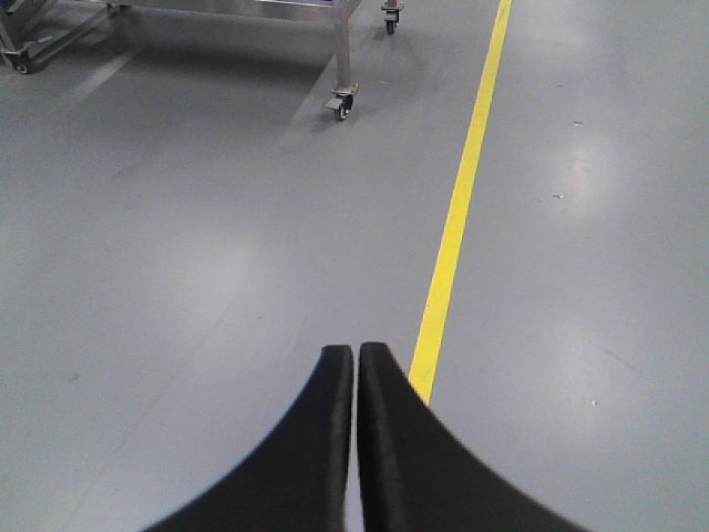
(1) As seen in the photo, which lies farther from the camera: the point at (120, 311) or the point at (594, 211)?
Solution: point at (594, 211)
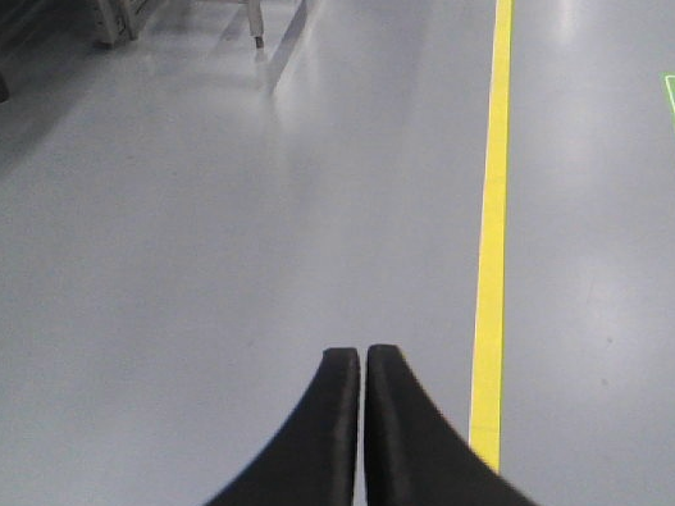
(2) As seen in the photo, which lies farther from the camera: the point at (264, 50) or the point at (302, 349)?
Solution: point at (264, 50)
